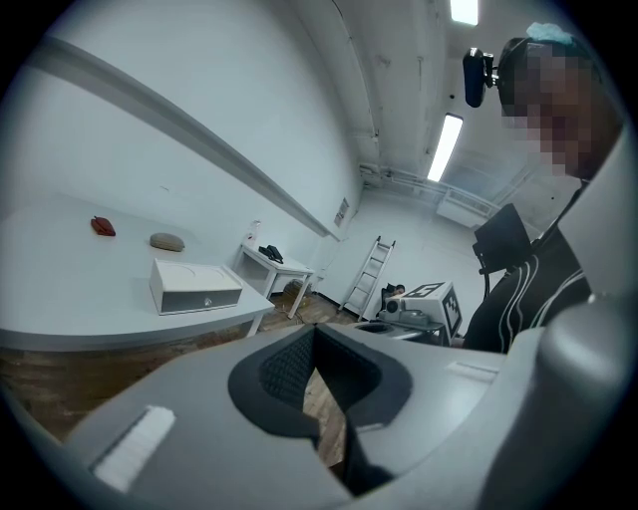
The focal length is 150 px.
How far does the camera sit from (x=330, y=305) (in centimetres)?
336.0

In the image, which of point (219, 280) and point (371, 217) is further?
point (371, 217)

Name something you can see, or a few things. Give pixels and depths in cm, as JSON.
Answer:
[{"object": "box", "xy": [193, 286], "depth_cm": 30.9}]

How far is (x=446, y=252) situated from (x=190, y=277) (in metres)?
3.946

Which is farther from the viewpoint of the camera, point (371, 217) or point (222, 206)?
point (371, 217)

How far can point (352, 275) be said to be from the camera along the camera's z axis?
3427 millimetres

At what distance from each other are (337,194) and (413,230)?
195.0cm

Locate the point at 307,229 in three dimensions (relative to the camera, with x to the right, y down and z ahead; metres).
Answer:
(-0.191, -0.420, 2.516)

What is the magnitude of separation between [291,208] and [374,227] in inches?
87.42

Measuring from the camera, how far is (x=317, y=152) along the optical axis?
1700mm

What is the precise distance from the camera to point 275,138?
3.827 feet

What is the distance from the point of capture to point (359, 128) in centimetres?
193.8

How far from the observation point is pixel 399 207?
10.706 feet

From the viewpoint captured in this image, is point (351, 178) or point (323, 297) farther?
point (323, 297)

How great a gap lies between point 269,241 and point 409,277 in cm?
287.6

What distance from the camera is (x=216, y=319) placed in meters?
0.337

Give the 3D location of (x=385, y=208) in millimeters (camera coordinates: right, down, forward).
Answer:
(1610, -1110, 3390)

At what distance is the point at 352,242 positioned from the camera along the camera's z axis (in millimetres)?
3564
